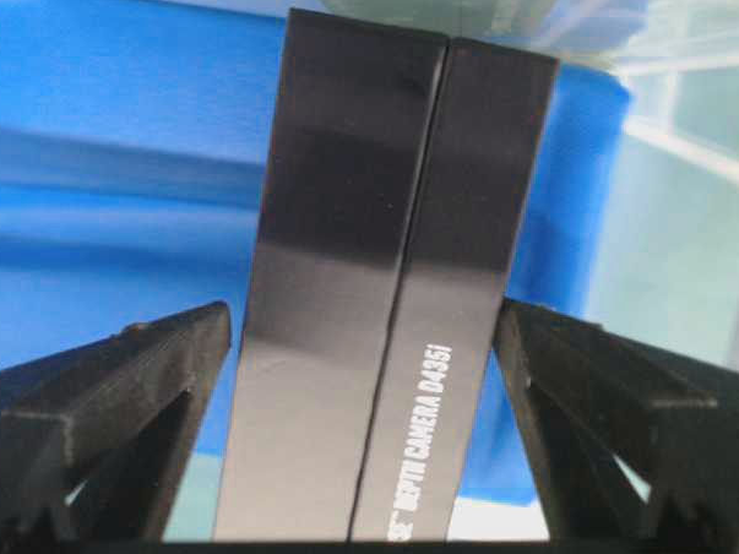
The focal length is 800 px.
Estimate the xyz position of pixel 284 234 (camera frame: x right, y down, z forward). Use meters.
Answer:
(-0.017, -0.008, 0.157)

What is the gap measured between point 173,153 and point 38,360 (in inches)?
5.61

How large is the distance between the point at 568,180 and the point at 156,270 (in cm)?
13.2

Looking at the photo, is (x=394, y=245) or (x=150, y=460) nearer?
(x=150, y=460)

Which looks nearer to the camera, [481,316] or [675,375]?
[675,375]

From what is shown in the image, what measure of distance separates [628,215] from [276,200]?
0.360 ft

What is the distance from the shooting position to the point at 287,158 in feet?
0.50

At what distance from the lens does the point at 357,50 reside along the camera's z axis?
14.6cm

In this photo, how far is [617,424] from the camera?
0.342 feet

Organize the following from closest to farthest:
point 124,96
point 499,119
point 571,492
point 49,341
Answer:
point 571,492, point 499,119, point 124,96, point 49,341

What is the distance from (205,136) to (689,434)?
189mm

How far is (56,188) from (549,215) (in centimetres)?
15.4

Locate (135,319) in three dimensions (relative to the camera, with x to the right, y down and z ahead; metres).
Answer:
(-0.077, 0.014, 0.263)

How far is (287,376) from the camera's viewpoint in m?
0.17

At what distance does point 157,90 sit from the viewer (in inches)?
9.53

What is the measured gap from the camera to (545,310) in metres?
0.14

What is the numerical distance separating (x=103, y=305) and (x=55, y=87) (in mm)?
71

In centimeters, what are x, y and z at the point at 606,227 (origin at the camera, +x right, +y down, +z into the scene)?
(6.9, -1.5, 23.4)

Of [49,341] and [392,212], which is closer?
[392,212]

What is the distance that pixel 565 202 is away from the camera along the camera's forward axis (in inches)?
9.27

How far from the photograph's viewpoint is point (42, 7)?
238 mm

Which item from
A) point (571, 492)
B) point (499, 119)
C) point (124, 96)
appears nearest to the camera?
point (571, 492)

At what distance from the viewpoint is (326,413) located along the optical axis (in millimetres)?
166
